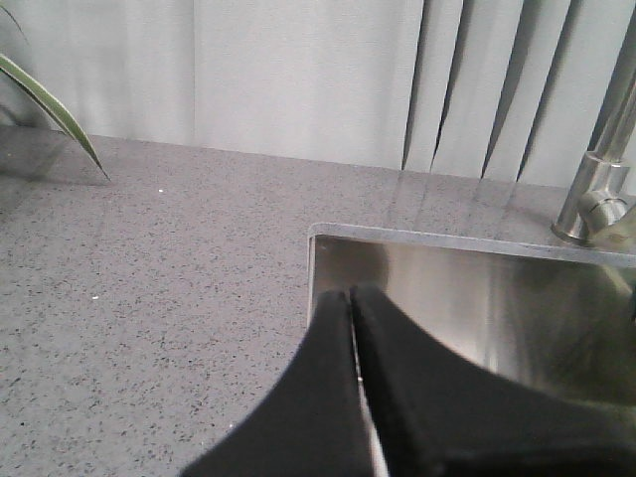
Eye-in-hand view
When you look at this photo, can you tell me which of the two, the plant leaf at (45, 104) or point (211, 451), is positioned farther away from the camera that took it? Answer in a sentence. The plant leaf at (45, 104) is more distant.
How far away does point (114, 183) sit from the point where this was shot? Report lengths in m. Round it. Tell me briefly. About 0.53 m.
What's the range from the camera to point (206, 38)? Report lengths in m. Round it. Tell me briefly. Approximately 0.59 m.
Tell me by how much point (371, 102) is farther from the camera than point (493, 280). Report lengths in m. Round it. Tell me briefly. Approximately 0.13 m.
